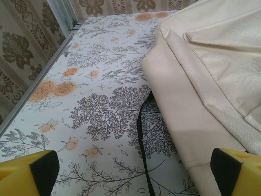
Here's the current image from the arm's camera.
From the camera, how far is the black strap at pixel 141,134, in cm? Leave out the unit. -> 17.7
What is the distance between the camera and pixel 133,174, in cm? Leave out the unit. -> 15.1
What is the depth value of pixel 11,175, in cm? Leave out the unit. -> 6.4
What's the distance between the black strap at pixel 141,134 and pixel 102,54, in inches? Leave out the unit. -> 6.9
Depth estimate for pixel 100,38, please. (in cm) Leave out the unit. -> 32.6
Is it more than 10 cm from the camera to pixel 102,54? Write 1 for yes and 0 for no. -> 1
